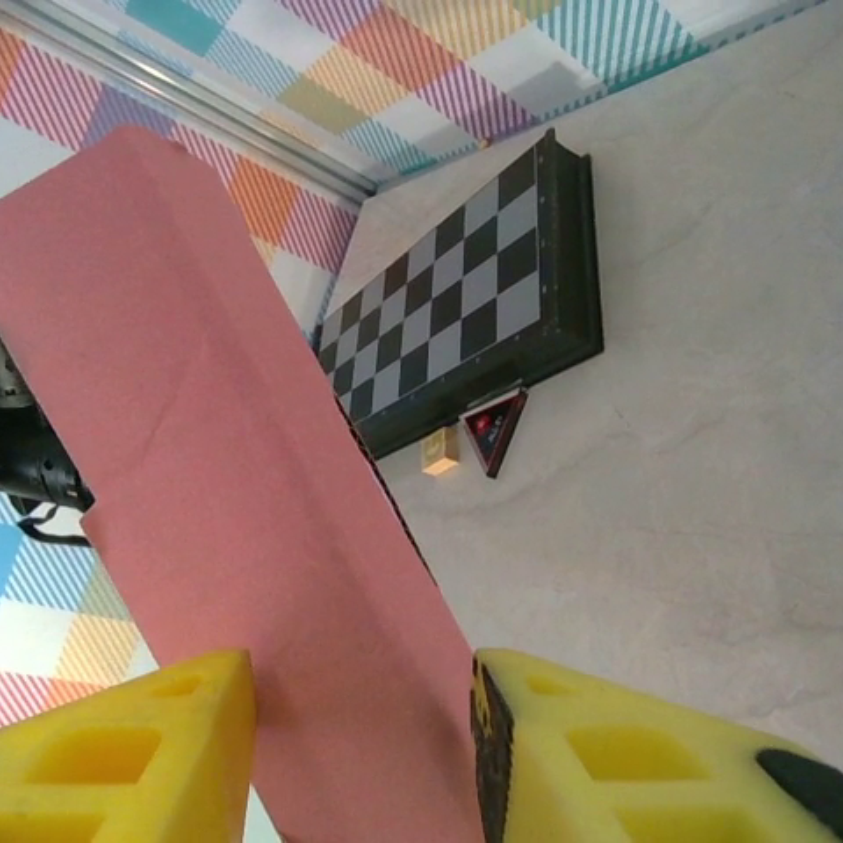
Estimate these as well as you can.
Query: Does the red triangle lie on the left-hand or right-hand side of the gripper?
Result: Right.
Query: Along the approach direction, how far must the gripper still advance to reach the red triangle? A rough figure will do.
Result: ~0.39m.
